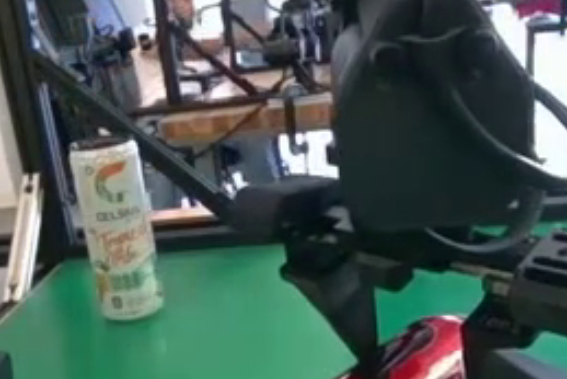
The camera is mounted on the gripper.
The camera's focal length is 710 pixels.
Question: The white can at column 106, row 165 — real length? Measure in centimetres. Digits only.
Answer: 15.8

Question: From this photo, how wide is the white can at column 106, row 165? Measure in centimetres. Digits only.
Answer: 5.7

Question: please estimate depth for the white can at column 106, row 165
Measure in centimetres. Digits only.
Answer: 59.7

